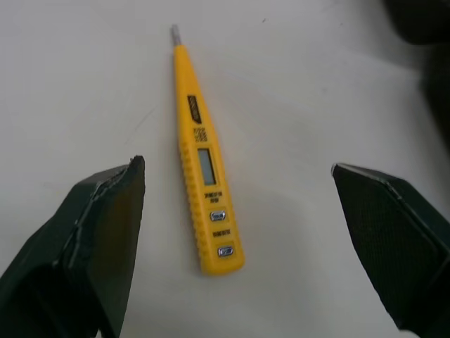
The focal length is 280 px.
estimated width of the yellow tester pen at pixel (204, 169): 2.0 cm.
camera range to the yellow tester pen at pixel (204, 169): 14.0 cm.
